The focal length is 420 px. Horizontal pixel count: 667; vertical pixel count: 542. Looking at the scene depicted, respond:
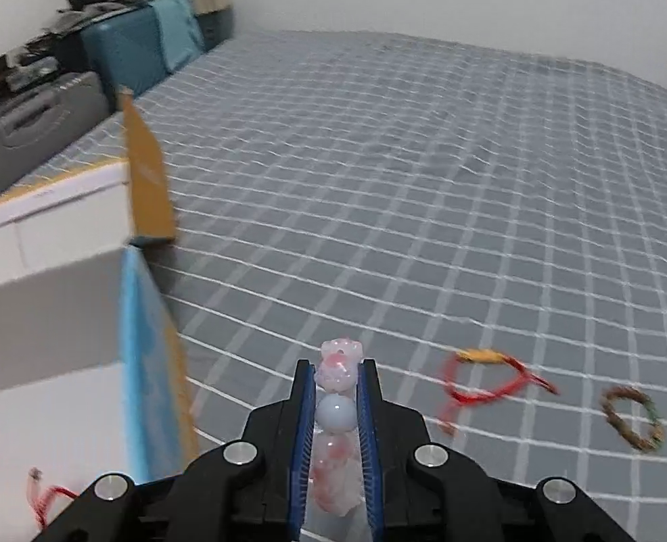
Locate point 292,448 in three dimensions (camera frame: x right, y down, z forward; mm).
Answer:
(-9, 38, 82)

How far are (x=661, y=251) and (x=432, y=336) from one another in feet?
1.196

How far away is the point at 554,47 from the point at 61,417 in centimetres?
121.0

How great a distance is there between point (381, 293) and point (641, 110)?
80.2cm

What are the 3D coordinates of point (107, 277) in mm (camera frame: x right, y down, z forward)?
(-168, 5, 278)

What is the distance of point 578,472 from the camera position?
23.9cm

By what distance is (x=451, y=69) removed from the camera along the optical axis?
86.0 centimetres

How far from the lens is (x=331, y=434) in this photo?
0.116 meters

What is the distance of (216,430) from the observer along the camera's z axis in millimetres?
293

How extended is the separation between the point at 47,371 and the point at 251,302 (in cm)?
21.3

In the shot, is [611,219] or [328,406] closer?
[328,406]

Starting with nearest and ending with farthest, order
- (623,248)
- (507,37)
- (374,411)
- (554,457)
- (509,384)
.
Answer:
(374,411) < (554,457) < (509,384) < (623,248) < (507,37)

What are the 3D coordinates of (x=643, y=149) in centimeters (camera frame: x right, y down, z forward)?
(59.9, -23.6, 61.8)

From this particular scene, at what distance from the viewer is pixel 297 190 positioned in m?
0.554

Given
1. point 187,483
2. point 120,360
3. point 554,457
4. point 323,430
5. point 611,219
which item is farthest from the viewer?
point 611,219

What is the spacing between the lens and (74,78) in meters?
0.807

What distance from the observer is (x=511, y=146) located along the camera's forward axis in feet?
2.079

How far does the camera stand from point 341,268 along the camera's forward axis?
42.8 centimetres

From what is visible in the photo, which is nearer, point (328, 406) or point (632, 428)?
point (328, 406)

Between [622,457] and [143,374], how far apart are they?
0.338m

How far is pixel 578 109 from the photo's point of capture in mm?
717

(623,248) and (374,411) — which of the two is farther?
(623,248)

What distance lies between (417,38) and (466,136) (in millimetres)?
498
